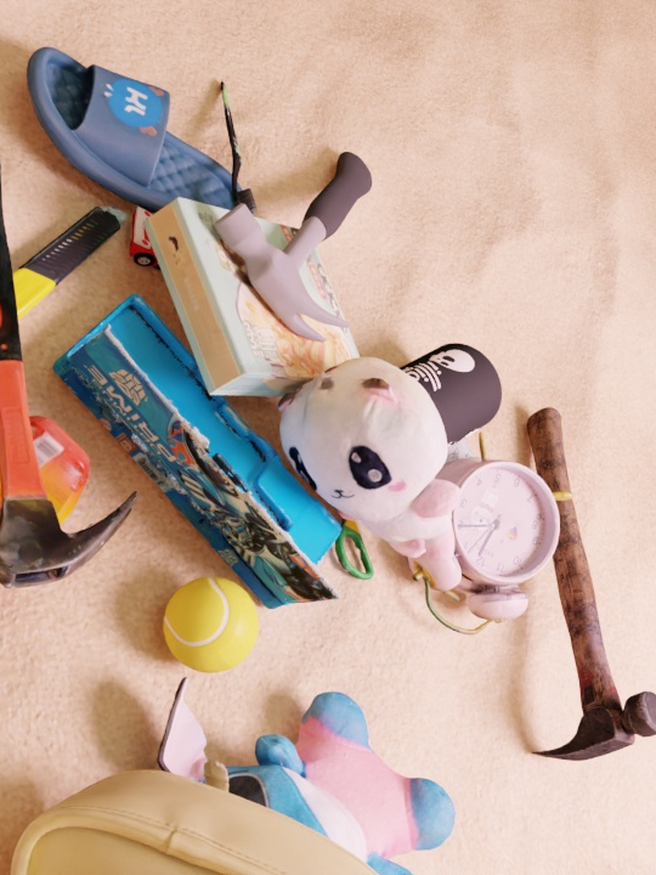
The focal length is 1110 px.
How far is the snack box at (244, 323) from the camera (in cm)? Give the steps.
Endpoints: (193, 200), (270, 397)
Actual size ≈ 16.4 cm
Apparent size = √((270 − 193)² + (397 − 200)²) = 212 px
Distance from the camera = focal length × actual size ÷ apparent size = 1110 × 16.4 ÷ 212 = 85.9 cm
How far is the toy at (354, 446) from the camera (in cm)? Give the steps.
Endpoints: (369, 357), (371, 535)
Actual size ≈ 13.4 cm
Apparent size = √((371 − 369)² + (535 − 357)²) = 178 px
Distance from the camera = focal length × actual size ÷ apparent size = 1110 × 13.4 ÷ 178 = 83.6 cm
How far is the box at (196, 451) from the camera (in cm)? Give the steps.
Endpoints: (91, 328), (333, 598)
Actual size ≈ 25.7 cm
Apparent size = √((333 − 91)² + (598 − 328)²) = 363 px
Distance from the camera = focal length × actual size ÷ apparent size = 1110 × 25.7 ÷ 363 = 78.6 cm
